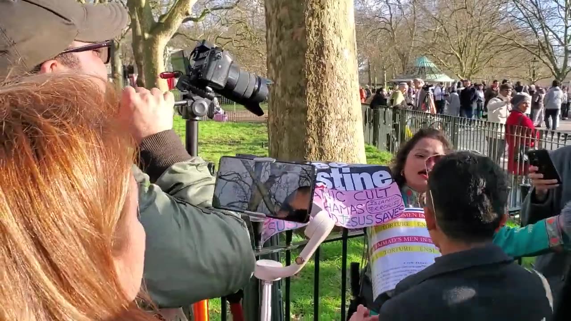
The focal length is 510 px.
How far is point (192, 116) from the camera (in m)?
2.133
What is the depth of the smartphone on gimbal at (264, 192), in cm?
149.8
